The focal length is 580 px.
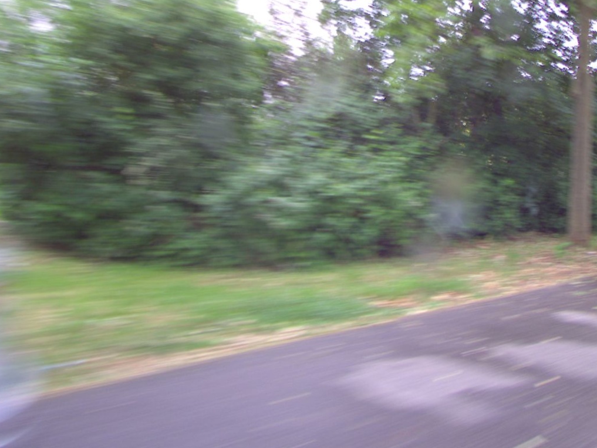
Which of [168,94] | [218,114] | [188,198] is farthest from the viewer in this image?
[218,114]

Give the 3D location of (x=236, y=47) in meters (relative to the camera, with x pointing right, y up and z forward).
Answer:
(-1.31, 3.59, 12.32)

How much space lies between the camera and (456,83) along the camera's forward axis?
1487 centimetres

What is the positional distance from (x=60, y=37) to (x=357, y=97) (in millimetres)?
6438

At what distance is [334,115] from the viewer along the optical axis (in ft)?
41.2

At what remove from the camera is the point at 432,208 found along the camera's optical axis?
11525 mm

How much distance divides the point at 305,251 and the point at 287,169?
1.47m

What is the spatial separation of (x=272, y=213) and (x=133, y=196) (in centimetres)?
231

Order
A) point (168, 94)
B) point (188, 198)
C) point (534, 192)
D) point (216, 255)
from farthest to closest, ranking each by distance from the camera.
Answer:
point (534, 192) → point (168, 94) → point (188, 198) → point (216, 255)

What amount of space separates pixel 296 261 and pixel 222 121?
346 centimetres

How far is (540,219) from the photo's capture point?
15.4 meters

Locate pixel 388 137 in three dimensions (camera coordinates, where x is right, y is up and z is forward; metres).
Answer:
(1.97, 1.82, 12.57)

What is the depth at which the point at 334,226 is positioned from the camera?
9.59 meters

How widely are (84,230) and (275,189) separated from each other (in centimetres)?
342

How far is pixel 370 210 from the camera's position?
1026 centimetres

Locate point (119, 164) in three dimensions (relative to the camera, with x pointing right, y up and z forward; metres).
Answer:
(-3.05, 1.00, 10.49)

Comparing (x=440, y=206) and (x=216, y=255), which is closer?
(x=216, y=255)

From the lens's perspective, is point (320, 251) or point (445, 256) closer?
point (320, 251)

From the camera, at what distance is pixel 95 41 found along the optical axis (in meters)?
10.7

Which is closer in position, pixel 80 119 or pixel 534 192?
pixel 80 119

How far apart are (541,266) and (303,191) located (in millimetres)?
4013

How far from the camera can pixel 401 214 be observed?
1020 cm

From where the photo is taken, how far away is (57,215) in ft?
33.9
